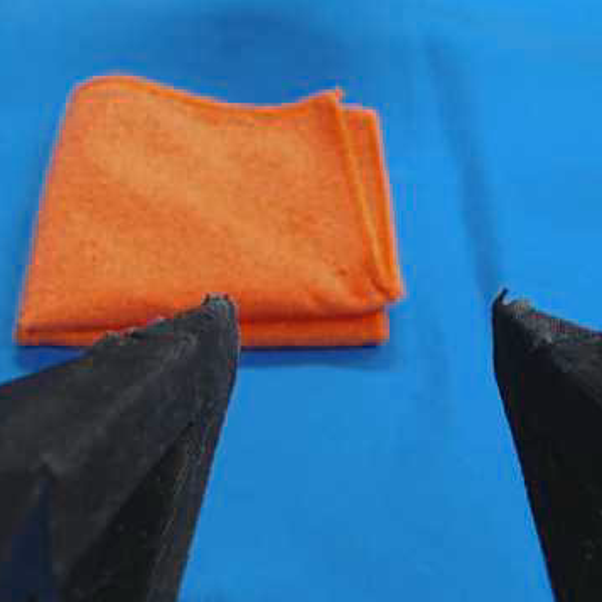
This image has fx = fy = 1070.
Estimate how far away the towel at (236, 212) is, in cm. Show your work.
Physical size ≈ 14.8 cm
Opposite edges: (37, 210), (391, 214)
Apparent size = √((391 − 37)² + (214 − 210)²) = 354 px
Distance from the camera = focal length × physical size ÷ apparent size = 1070 × 14.8 ÷ 354 = 44.7 cm
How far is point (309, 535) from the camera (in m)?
0.36
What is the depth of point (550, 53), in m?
0.60
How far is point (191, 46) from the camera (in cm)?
58.1
